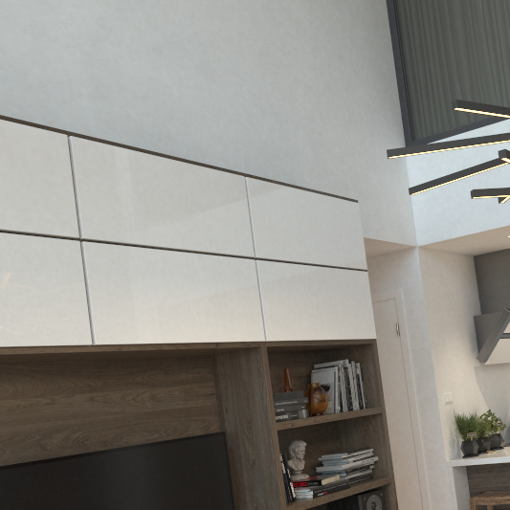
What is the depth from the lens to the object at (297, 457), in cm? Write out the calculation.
Edges: (296, 440), (298, 480)
Real size across the line of sight ≈ 20.8 cm
Size in pixels = √((298 - 296)² + (480 - 440)²) = 40 px
Focal length ≈ 850 px
Depth = focal length × real size / size in pixels = 850 × 20.8 / 40 = 442.0 cm
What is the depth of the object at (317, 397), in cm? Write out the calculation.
Edges: (314, 383), (318, 415)
Real size across the line of sight ≈ 17.1 cm
Size in pixels = √((318 - 314)² + (415 - 383)²) = 32 px
Depth = focal length × real size / size in pixels = 850 × 17.1 / 32 = 454.2 cm
